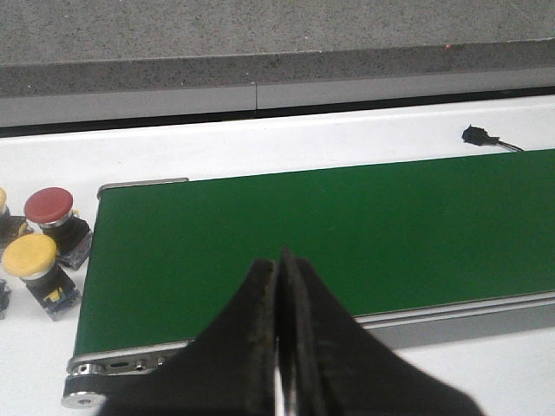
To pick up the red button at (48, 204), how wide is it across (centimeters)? 3.7
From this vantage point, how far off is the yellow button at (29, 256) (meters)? 0.324
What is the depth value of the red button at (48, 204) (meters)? 0.359
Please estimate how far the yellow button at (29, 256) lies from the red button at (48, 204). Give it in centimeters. 5.2
